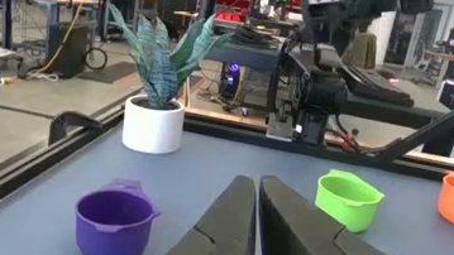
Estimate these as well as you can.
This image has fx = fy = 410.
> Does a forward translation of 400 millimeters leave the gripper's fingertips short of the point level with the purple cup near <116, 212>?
no
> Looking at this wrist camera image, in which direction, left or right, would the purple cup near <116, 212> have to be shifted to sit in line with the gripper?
right
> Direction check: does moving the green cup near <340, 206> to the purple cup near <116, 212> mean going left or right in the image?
left
